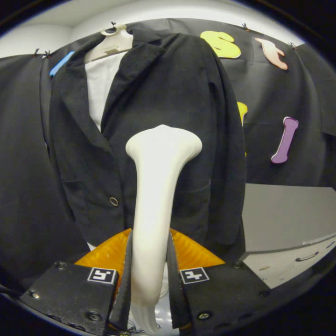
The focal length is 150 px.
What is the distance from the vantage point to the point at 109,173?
26.7 cm

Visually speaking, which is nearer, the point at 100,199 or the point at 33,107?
the point at 100,199

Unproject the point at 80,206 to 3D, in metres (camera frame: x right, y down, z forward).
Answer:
(-0.206, 0.106, 0.303)

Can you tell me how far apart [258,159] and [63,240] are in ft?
4.924

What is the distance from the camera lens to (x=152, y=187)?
0.134 meters

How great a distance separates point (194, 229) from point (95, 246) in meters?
0.278

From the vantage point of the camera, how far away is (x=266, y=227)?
9.66 inches

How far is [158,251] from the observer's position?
106mm

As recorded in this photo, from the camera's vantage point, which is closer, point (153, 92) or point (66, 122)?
point (153, 92)

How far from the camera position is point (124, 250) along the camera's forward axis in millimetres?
96

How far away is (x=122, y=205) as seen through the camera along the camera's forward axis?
0.909 ft

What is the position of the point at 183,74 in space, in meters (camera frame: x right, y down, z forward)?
(0.030, -0.171, 0.194)

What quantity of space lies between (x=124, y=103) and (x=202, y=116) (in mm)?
129

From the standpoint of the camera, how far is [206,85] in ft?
0.662

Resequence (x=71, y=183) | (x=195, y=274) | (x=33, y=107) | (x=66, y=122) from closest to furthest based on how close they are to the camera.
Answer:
1. (x=195, y=274)
2. (x=66, y=122)
3. (x=71, y=183)
4. (x=33, y=107)

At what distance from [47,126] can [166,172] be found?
97.7cm

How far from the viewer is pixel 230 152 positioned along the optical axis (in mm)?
247

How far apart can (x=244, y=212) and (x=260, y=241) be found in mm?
106

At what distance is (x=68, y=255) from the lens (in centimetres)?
89.4

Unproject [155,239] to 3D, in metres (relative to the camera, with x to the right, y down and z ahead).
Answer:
(-0.009, 0.068, 0.111)

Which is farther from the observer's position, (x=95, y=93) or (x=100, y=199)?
(x=100, y=199)

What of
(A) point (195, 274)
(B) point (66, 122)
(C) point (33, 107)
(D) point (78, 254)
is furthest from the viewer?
(D) point (78, 254)

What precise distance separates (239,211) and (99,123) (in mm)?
333
